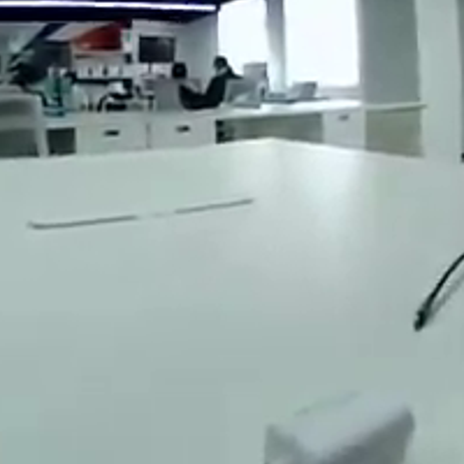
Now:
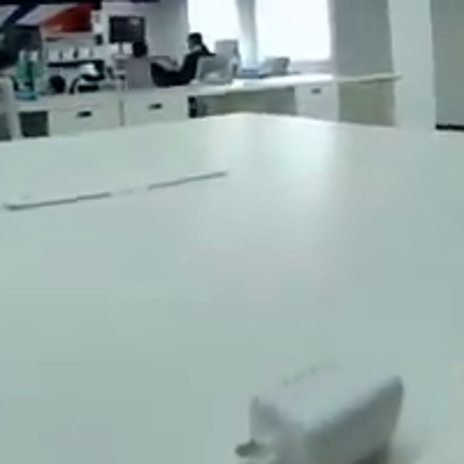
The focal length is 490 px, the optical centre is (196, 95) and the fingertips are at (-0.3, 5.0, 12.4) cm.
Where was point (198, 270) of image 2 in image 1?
[220, 297]
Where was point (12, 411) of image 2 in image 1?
[27, 429]
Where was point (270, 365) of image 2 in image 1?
[283, 396]
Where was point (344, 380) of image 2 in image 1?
[356, 411]
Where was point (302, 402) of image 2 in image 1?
[314, 431]
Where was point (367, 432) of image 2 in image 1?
[377, 461]
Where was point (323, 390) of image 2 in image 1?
[335, 420]
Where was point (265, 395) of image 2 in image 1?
[280, 423]
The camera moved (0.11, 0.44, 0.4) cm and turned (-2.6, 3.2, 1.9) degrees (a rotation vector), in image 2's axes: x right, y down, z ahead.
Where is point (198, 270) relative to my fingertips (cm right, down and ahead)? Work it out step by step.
In image 1: (220, 297)
Lens distortion: too large to triangulate
Depth by eye ≈ 33.9 cm
Right of the camera ≈ 0.1 cm
Down from the camera ≈ 12.7 cm
From the fingertips = (right, down, depth) − fingertips = (0.1, 12.7, 33.9) − (-0.3, 5.0, 12.4) = (0.4, 7.7, 21.5) cm
Would closing now pinch that exact spot? no
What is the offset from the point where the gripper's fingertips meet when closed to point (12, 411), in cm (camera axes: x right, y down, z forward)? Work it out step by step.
In image 1: (27, 429)
Lens distortion: too large to triangulate
Depth by eye ≈ 17.4 cm
Right of the camera ≈ -8.2 cm
Down from the camera ≈ 14.2 cm
From the fingertips = (right, down, depth) − fingertips = (-8.2, 14.2, 17.4) − (-0.3, 5.0, 12.4) = (-7.9, 9.2, 5.0) cm
Would closing now pinch that exact spot? no
